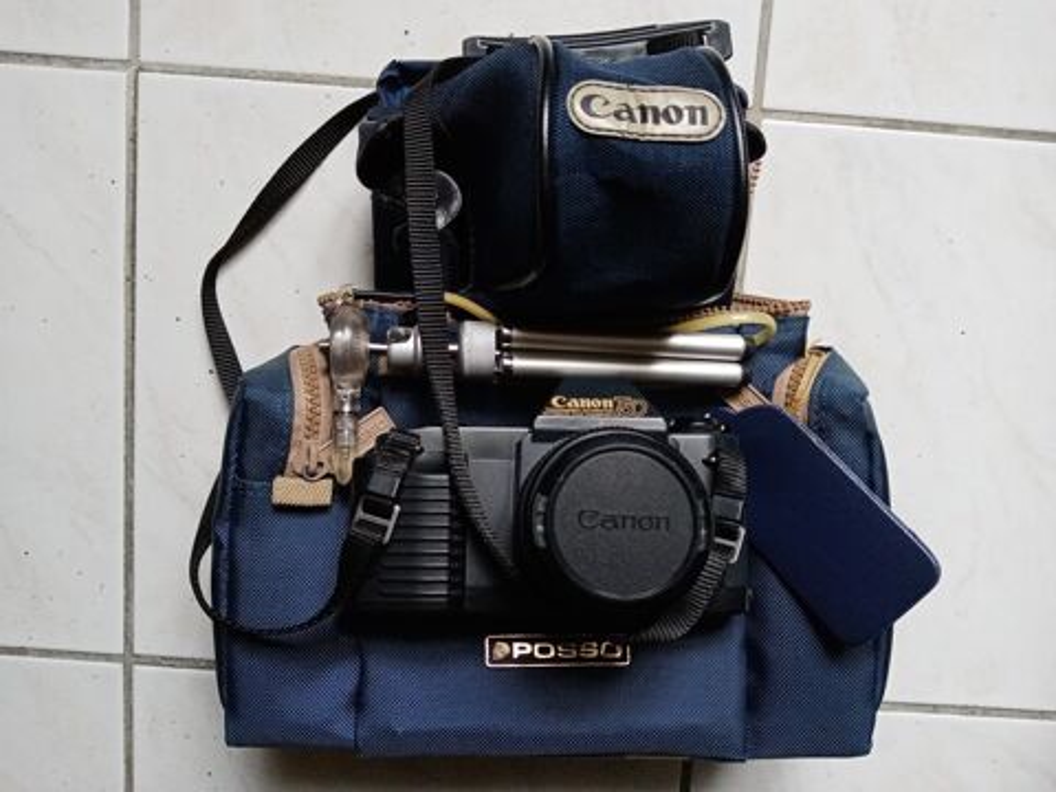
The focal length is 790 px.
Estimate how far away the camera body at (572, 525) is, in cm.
29.7
